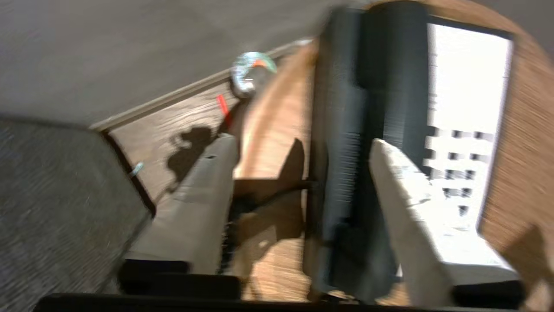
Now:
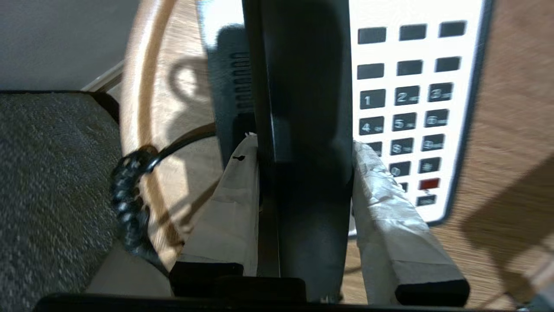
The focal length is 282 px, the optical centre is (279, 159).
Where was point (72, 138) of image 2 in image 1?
[89, 175]
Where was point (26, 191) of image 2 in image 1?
[60, 221]
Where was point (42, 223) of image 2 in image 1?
[72, 255]
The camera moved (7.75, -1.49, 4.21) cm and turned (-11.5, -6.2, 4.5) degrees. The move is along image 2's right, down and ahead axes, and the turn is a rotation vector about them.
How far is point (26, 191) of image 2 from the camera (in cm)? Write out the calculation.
Match in image 1: (60, 221)
Lens distortion: too large to triangulate
Depth by eye ~ 32.8 cm
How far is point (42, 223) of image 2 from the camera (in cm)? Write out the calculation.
Match in image 1: (72, 255)
Lens distortion: small
Without the rotation = (72, 255) rotated by (11.5, 6.2, -4.5) degrees = (129, 204)
Shift in x = 129 - 42 = 87 px
Pixels from centre = 129 - 279 = -150 px
Depth = (focal length * move right - pixels from centre * move ahead) / shift = (282 * 7.75 - (-150) * 4.21) / 87 = (2185.5 - (-631.5)) / 87 = 2817 / 87 = 32.4 cm
